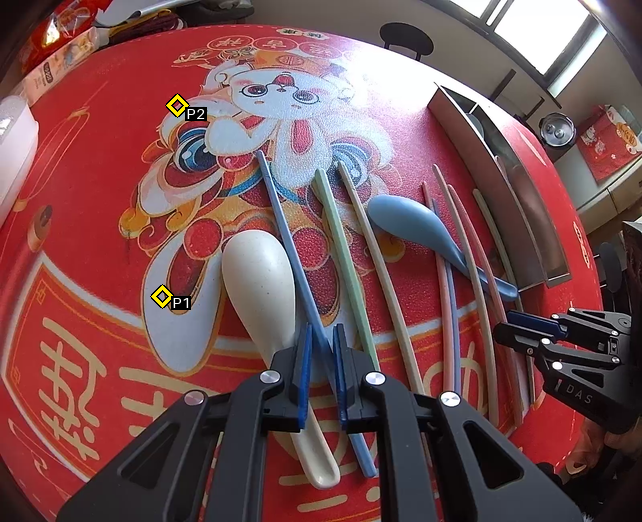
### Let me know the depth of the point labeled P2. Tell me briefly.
Depth: 0.174 metres.

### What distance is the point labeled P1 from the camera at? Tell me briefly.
The depth is 0.119 metres.

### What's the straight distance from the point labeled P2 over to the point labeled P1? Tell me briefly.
I'd say 0.189 metres.

